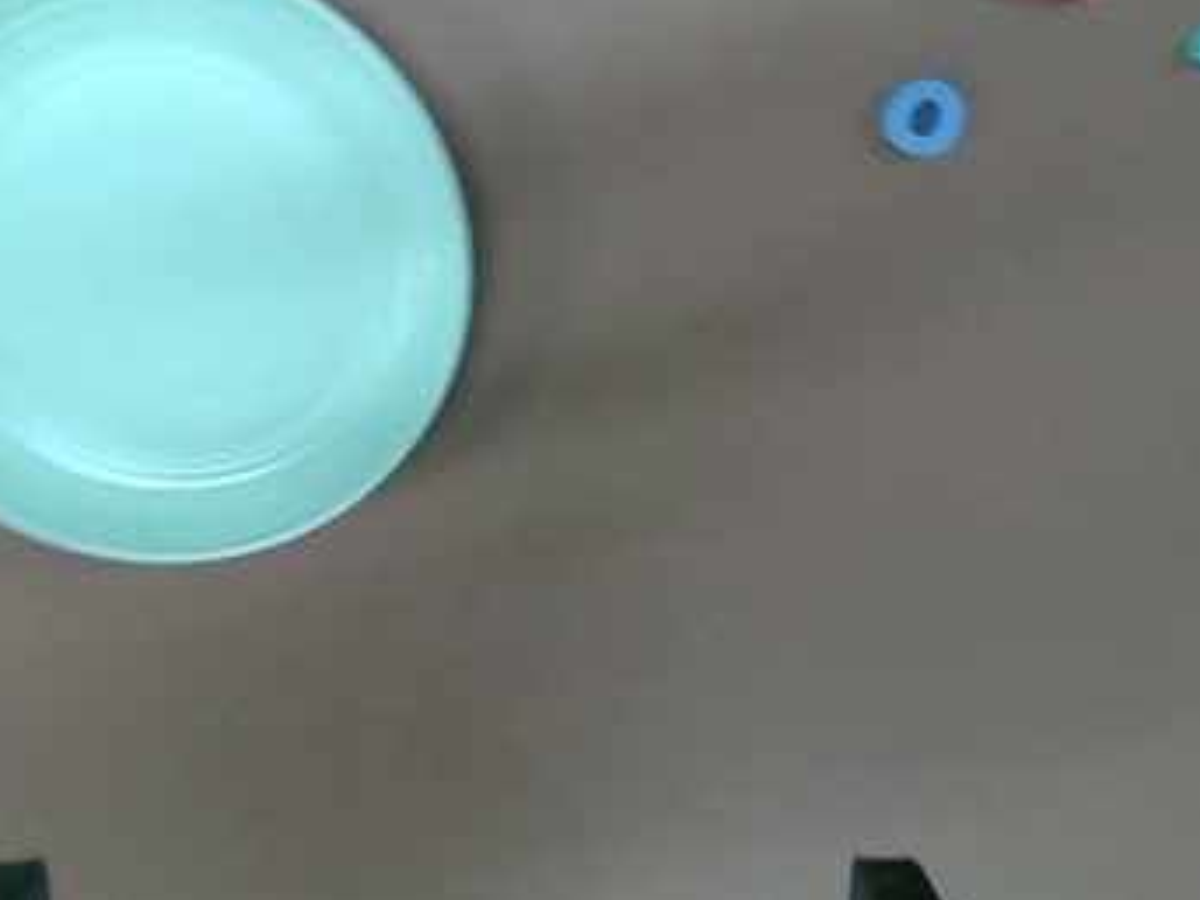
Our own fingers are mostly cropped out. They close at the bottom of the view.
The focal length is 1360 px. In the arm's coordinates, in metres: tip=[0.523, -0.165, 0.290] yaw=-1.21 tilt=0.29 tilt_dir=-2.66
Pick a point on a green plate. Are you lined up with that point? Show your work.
Green plate: at (138, 253)
Where the gripper would land: (468, 257)
Error right in the picture ≈ -0.105 m
Error up in the picture ≈ -0.002 m
Picture right, in the arm's axes = (cos(yaw), sin(yaw)) = (cos(-1.21), sin(-1.21)) = (0.353, -0.936)
Picture up, in the arm's axes = (-sin(yaw), cos(yaw)) = (0.936, 0.353)
Move = error right × picture right + error up × picture up = -0.105 × (0.353, -0.936) + (-0.002) × (0.936, 0.353) = (-0.039, 0.098) m
New position = tip + move = (0.523, -0.165) + (-0.039, 0.098) = (0.484, -0.067) m
Length of the move = √((-0.039)² + 0.098²) = 0.105 m
Lined up (within 0.02 m)? 0.105 ≥ 0.02, so no
